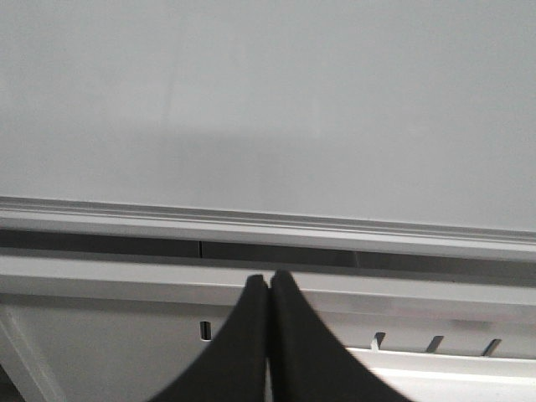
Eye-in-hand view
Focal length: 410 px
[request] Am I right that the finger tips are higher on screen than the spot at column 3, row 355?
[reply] yes
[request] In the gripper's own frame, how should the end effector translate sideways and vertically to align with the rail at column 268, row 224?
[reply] left: 1mm, down: 26mm
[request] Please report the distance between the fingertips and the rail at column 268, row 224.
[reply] 110mm
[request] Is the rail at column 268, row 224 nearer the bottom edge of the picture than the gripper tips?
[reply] no
